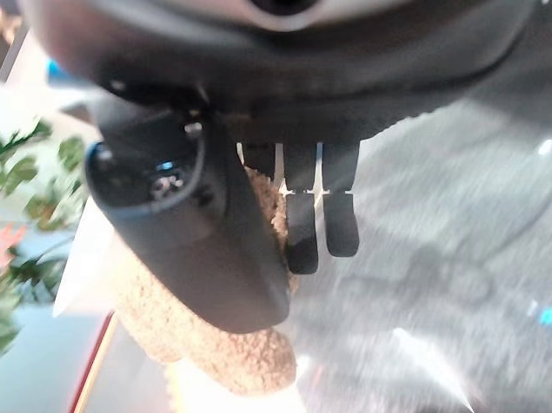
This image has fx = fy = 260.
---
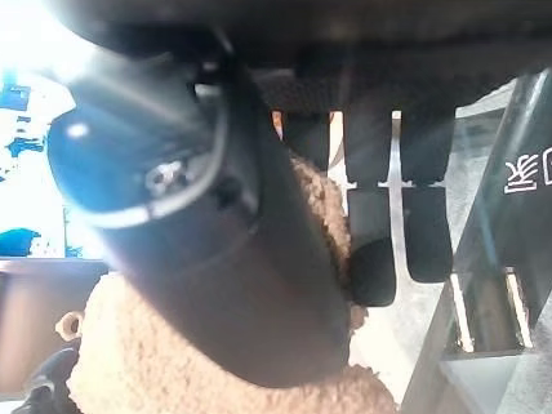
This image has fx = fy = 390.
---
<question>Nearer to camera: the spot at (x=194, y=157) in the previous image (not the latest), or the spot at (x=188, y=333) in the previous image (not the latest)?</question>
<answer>spot at (x=194, y=157) in the previous image (not the latest)</answer>
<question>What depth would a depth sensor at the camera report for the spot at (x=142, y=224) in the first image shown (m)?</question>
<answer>0.061</answer>
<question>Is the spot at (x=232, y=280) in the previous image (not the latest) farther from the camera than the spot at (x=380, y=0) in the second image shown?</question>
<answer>Yes.</answer>
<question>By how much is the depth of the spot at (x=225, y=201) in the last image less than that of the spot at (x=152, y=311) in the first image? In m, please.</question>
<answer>0.046</answer>
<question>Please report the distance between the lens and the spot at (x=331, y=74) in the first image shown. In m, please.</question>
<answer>0.051</answer>
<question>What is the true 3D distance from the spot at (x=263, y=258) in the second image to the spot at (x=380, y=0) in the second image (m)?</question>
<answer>0.044</answer>
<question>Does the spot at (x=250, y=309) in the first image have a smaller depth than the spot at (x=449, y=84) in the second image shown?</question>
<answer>No.</answer>
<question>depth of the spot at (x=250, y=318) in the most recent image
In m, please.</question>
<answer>0.078</answer>
